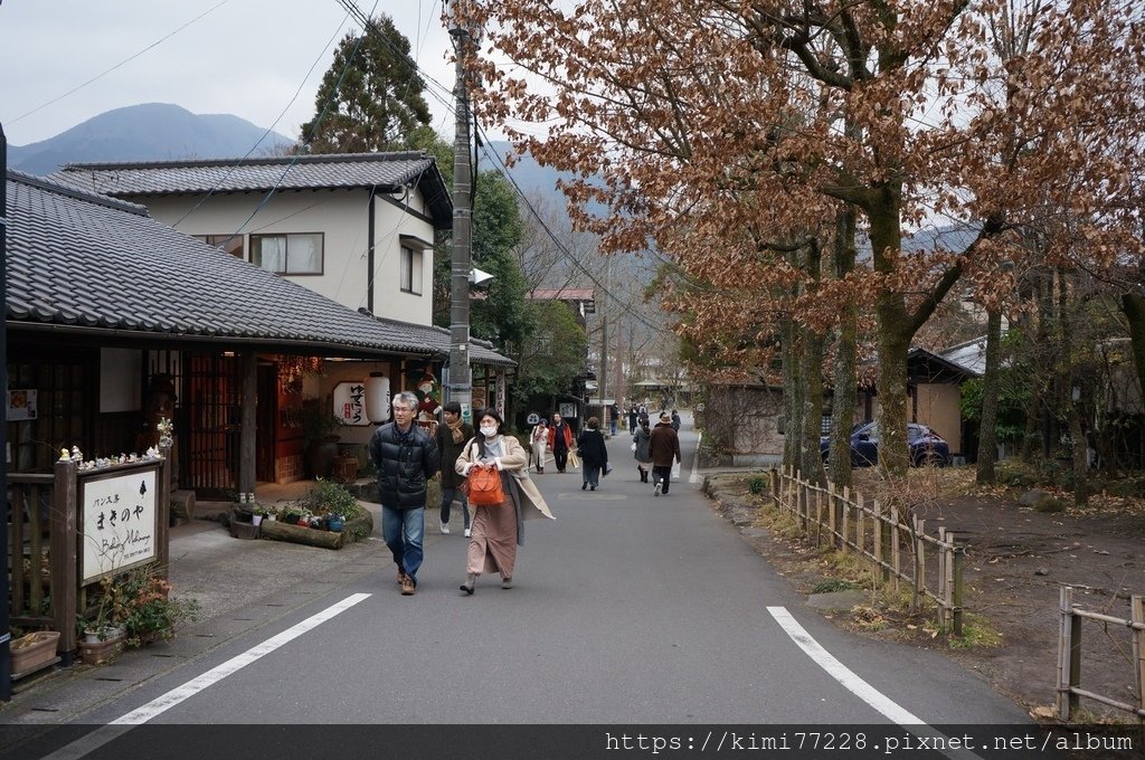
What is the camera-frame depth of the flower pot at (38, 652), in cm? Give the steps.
Opposite edges: (10, 660), (59, 639)
Physical size parallel to the image plane ≈ 32.6 cm
Size in the image = sqrt((59 - 10)^2 + (660 - 639)^2) = 53 px
Focal length ≈ 880 px
Depth = focal length * physical size / size in the image = 880 * 32.6 / 53 = 541.3 cm
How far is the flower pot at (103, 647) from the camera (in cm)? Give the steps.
Opposite edges: (78, 646), (121, 646)
Physical size parallel to the image plane ≈ 28.7 cm
Size in the image = 121 - 78 = 43 px
Depth = focal length * physical size / size in the image = 880 * 28.7 / 43 = 587.3 cm
